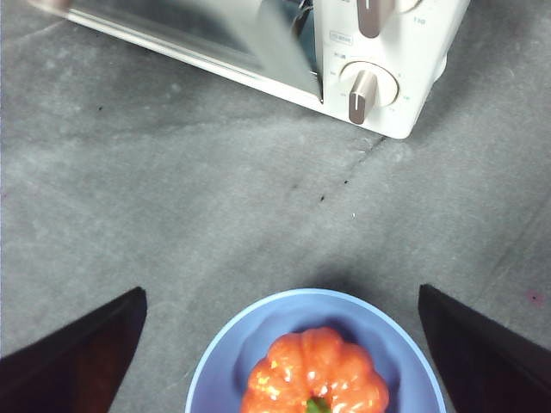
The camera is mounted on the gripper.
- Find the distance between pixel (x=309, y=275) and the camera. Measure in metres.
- 0.278 metres or so.
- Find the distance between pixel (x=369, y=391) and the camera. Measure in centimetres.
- I'd say 19.7 centimetres.
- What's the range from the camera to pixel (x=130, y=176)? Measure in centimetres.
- Around 31.8 centimetres.
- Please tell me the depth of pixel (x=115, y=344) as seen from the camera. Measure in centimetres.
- Around 10.4 centimetres.
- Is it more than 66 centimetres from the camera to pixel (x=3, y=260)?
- No.
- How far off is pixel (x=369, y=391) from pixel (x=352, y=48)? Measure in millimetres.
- About 181 millimetres, straight-line.
